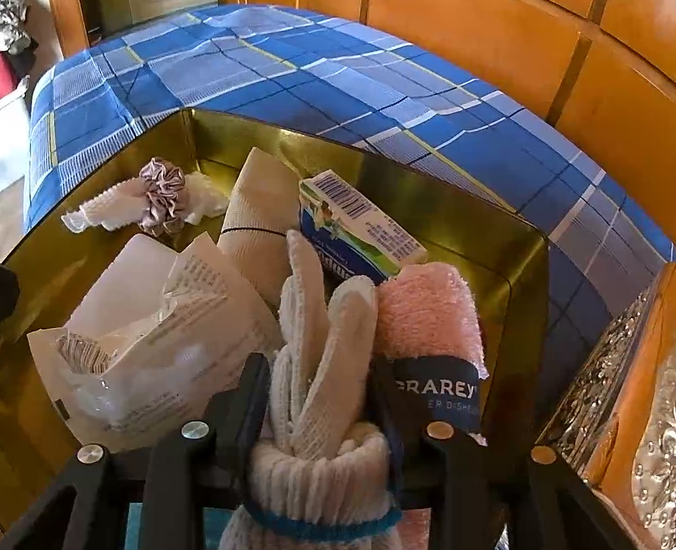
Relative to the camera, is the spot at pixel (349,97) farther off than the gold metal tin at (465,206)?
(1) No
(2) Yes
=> (2) Yes
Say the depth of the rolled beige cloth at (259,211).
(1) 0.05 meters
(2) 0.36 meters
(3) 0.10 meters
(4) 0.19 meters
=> (4) 0.19 meters
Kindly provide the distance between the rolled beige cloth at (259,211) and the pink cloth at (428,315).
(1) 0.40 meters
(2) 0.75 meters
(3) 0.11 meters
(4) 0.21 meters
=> (3) 0.11 meters
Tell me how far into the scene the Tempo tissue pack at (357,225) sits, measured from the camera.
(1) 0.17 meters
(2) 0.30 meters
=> (1) 0.17 meters
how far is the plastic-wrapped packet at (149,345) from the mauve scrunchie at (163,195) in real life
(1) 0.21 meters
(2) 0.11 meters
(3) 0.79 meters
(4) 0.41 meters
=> (2) 0.11 meters
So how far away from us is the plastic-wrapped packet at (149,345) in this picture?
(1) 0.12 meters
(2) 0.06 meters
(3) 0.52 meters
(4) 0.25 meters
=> (1) 0.12 meters
